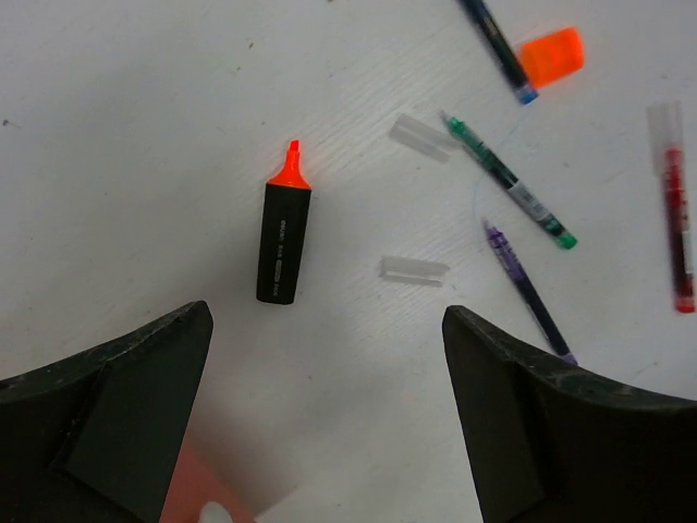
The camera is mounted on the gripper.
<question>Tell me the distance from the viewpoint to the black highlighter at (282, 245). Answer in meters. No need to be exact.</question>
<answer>around 0.26 m</answer>
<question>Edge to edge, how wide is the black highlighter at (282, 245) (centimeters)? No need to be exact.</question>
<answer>around 3 cm</answer>
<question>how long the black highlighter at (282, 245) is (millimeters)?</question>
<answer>around 100 mm</answer>
